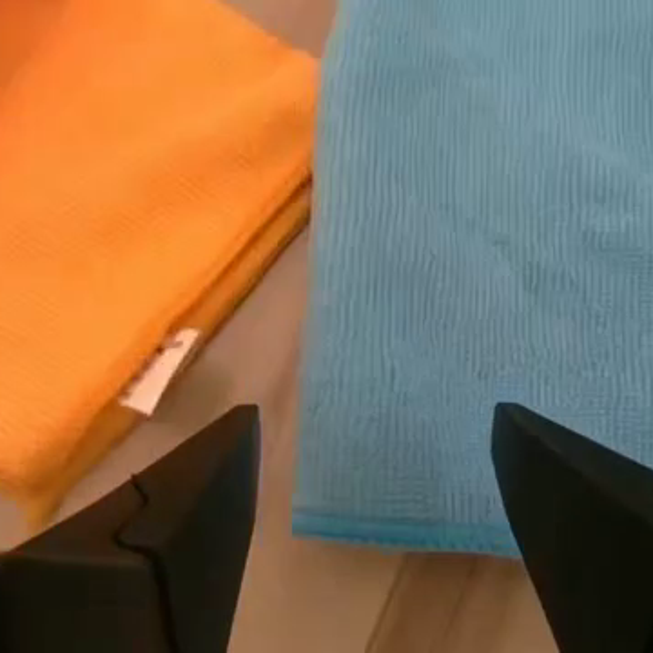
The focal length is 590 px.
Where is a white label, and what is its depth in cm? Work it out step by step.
Position in the image: (142, 396)
Edges: (133, 408), (187, 328)
Apparent span = sqrt((187 - 133)**2 + (408 - 328)**2) = 97 px
Actual span ~ 2.3 cm
Depth = focal length * actual span / apparent span = 590 * 2.3 / 97 = 14.0 cm
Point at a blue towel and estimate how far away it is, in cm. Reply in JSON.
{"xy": [594, 260], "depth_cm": 15.5}
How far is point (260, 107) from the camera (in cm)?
15.8
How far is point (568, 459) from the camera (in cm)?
8.0
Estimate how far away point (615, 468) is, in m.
0.08
